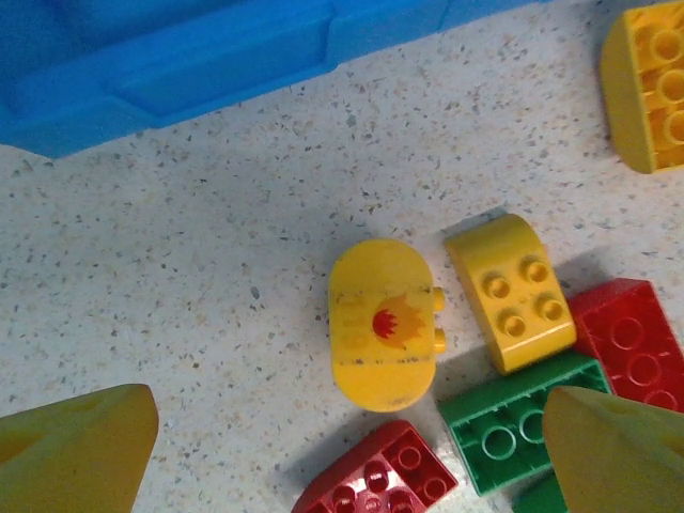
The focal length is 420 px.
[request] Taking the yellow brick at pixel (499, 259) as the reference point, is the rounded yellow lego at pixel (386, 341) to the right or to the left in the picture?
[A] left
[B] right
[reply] [A] left
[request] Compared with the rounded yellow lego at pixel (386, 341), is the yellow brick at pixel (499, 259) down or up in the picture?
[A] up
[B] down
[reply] [A] up
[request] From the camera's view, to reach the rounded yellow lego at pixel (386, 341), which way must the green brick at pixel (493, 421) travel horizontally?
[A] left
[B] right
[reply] [A] left
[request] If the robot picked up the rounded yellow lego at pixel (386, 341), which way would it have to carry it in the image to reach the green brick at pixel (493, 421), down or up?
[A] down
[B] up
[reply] [A] down
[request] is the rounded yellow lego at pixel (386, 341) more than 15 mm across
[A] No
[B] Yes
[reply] [B] Yes
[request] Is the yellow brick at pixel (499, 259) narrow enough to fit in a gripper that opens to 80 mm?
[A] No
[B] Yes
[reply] [B] Yes
